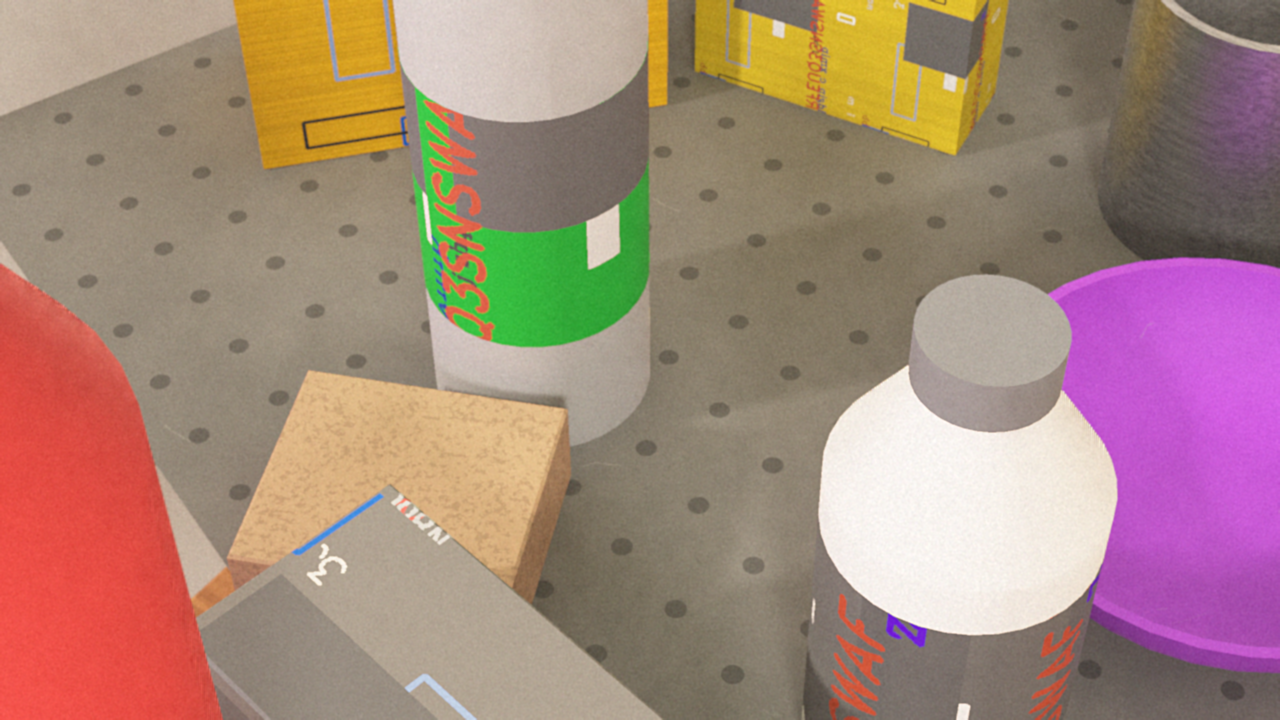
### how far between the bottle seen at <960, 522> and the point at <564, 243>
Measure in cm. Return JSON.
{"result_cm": 14.6}

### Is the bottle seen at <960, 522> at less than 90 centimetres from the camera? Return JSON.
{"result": true}

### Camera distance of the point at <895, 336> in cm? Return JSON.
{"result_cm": 60.0}

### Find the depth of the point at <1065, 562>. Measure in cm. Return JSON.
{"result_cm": 41.8}

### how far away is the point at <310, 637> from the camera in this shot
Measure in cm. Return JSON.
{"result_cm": 44.7}

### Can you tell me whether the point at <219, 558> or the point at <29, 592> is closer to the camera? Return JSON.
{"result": "point at <29, 592>"}

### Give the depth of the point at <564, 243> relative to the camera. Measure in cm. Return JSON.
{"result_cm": 51.8}

